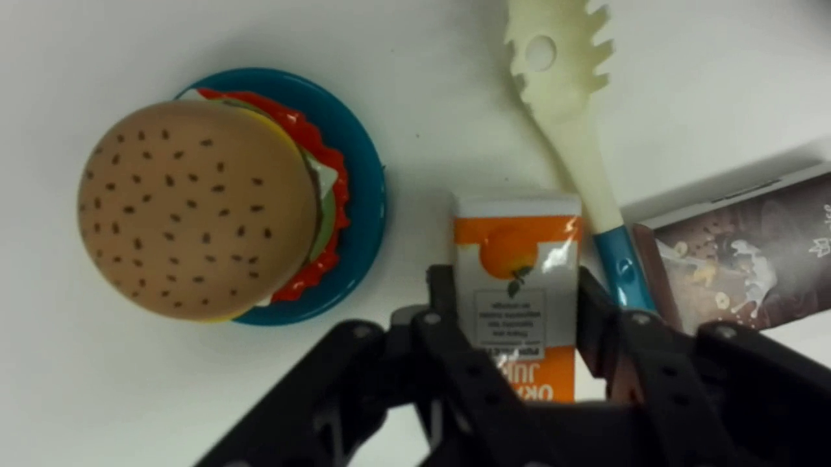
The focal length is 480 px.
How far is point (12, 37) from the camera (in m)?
0.186
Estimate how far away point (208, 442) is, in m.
0.207
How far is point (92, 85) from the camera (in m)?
0.187
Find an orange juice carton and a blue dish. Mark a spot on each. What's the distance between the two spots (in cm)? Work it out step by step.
Orange juice carton: pixel (517, 229), depth ≈ 14.7 cm
Blue dish: pixel (278, 85), depth ≈ 17.1 cm
Gap across the image ≈ 9.6 cm
Depth gap = 17.1 - 14.7 = 2.4 cm
Straight-line distance = sqrt(gap across the image^2 + depth gap^2) = sqrt(9.6^2 + 2.4^2) = 9.9 cm
